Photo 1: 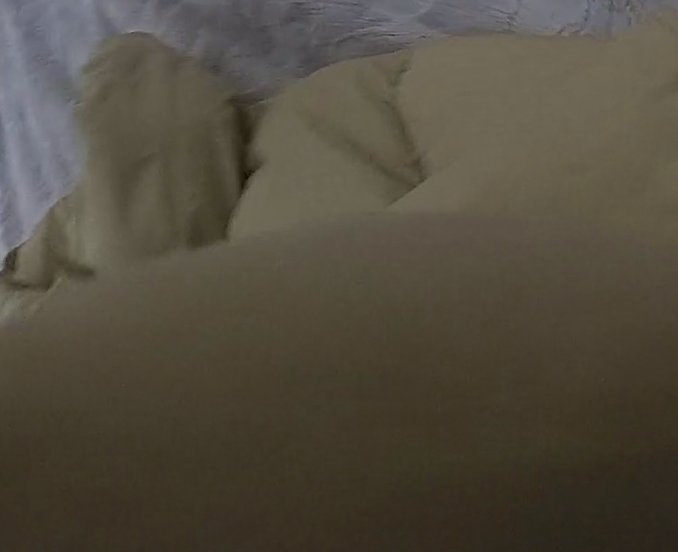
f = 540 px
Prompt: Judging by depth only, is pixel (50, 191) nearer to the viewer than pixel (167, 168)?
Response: no

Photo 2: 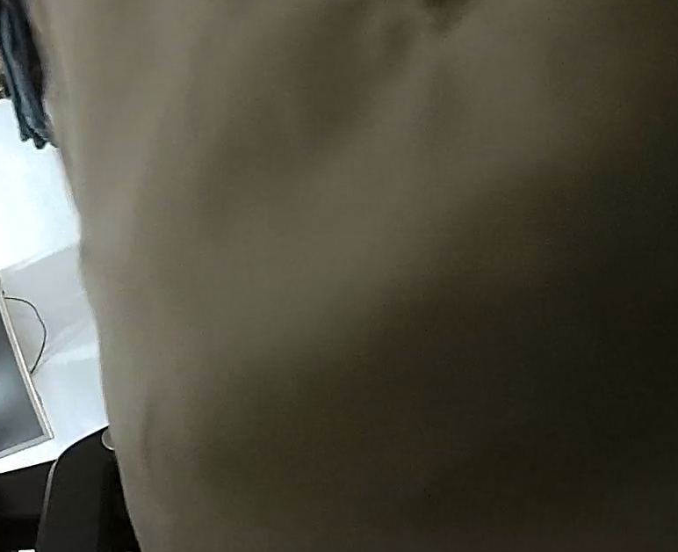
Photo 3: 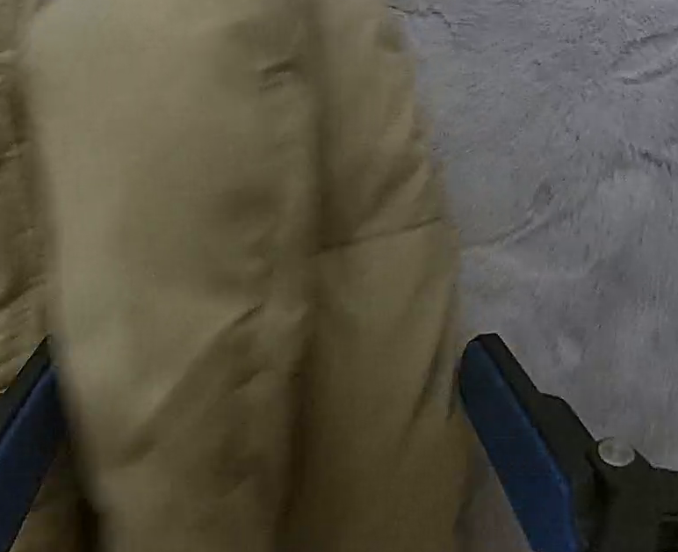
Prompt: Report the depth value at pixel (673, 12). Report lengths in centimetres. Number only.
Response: 11.0

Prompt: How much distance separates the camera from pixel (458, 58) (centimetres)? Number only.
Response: 15.1

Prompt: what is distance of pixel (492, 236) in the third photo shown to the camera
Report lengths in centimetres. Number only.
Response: 15.2

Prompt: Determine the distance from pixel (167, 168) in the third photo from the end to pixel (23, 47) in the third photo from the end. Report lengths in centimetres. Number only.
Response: 39.8

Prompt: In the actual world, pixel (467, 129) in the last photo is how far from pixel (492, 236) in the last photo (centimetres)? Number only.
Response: 3.2

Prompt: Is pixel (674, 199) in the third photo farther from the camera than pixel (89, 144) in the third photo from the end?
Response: no

